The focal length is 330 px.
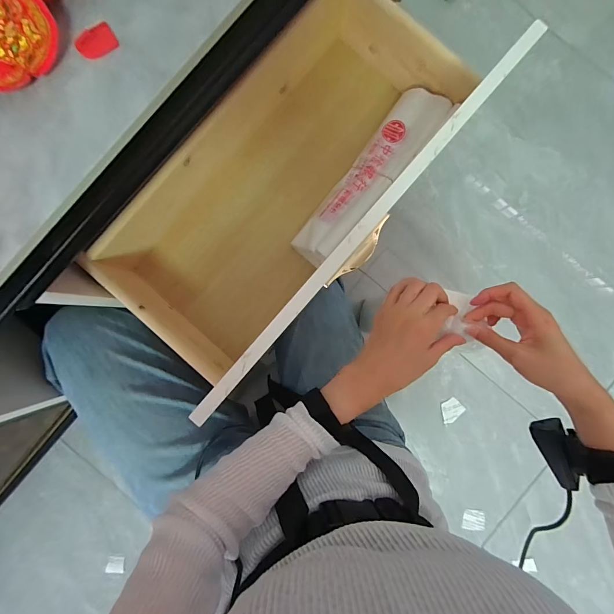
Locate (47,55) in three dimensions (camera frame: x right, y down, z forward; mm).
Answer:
(-193, -187, 242)

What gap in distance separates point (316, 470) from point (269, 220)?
14.10 inches

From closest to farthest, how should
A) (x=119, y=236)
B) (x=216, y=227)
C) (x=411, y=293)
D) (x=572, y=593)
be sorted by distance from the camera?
(x=411, y=293) < (x=119, y=236) < (x=216, y=227) < (x=572, y=593)

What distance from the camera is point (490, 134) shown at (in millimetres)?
804

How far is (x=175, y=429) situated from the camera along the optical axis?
45.6 cm

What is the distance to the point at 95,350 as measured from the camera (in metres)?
0.47

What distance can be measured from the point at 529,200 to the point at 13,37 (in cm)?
93.0

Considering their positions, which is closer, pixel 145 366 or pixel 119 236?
pixel 119 236

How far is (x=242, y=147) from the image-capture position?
0.49 meters

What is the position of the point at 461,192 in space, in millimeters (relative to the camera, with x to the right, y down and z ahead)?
(380, -281, 802)

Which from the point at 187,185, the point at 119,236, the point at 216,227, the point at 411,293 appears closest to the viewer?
the point at 411,293

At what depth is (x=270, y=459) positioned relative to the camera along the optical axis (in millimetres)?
311

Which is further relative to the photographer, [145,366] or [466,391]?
[466,391]

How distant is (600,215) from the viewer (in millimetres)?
803

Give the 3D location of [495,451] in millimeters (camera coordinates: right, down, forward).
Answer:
(449, 344, 776)

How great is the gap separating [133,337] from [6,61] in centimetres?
35.7

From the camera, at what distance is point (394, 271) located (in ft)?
2.55

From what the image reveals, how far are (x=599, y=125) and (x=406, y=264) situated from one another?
59.8 centimetres

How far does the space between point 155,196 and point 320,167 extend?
251mm

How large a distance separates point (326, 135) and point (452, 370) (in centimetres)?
58.4

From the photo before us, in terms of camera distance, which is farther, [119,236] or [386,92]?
[386,92]

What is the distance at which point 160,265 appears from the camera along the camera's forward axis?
509 millimetres

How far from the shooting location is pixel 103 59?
25.8 centimetres
